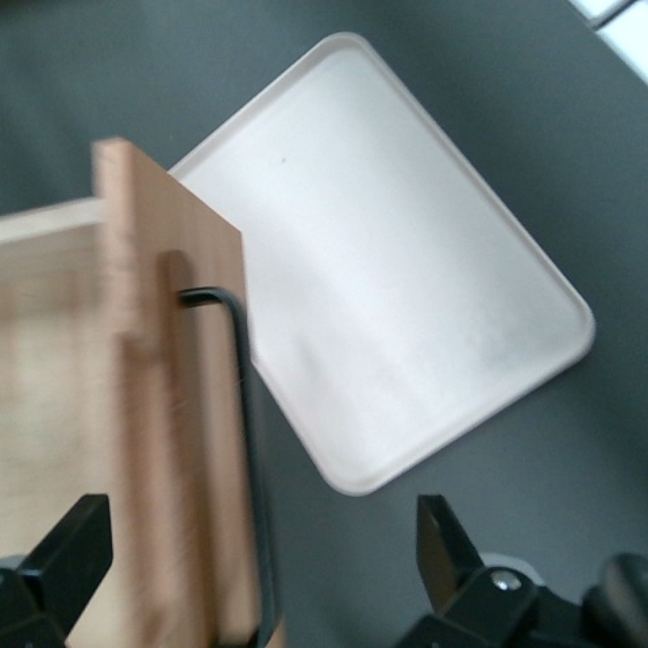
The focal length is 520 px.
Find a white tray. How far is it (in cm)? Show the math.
Position in the image: (409, 307)
Opposite edges: (258, 96), (476, 423)
Size in pixels = √((476 - 258)² + (423 - 96)²) = 393 px
Actual size ≈ 39.8 cm
Distance = focal length · actual size / size in pixels = 520 · 39.8 / 393 = 52.7 cm
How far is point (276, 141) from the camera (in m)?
0.55
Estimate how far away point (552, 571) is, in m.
0.43
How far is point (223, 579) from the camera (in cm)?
20.2
